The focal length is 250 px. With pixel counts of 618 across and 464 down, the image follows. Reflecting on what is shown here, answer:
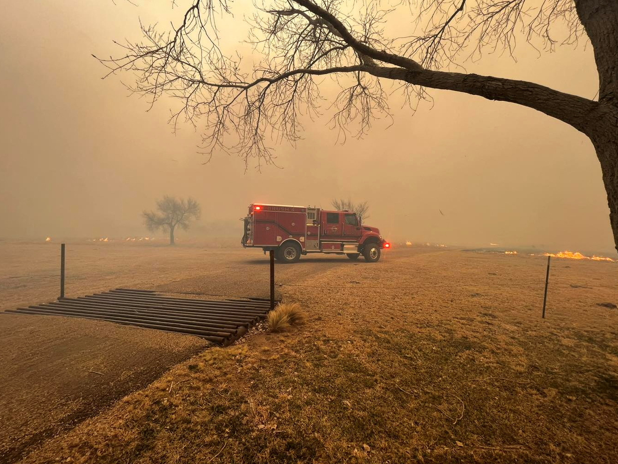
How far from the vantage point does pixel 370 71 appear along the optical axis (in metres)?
3.64

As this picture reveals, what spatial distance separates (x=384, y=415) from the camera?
6.84 feet

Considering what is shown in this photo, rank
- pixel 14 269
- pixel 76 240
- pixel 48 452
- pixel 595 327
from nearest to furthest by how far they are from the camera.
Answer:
1. pixel 48 452
2. pixel 595 327
3. pixel 14 269
4. pixel 76 240

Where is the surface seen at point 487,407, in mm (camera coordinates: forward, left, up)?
(2199, -1597, -1561)

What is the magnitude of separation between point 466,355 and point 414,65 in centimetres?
383

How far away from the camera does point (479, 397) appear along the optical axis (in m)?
2.33

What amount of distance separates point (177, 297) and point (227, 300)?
1.38m

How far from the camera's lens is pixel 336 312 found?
5015 millimetres

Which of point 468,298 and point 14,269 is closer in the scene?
point 468,298

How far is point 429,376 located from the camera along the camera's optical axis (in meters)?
2.69

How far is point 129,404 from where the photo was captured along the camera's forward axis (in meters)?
2.16

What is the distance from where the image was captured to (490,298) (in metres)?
6.33

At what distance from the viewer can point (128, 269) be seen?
38.7 feet

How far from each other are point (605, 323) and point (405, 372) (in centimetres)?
479

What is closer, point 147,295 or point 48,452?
point 48,452

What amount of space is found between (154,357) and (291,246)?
1017 centimetres

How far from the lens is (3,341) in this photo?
3.46 metres

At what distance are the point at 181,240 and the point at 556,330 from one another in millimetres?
57632

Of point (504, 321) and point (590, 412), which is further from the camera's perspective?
point (504, 321)

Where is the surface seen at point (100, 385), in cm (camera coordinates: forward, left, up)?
(244, 200, -147)

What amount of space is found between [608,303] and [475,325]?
455cm

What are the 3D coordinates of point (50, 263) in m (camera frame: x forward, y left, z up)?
(14.28, 14.38, -1.79)

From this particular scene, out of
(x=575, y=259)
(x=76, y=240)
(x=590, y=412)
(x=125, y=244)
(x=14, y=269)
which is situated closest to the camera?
(x=590, y=412)
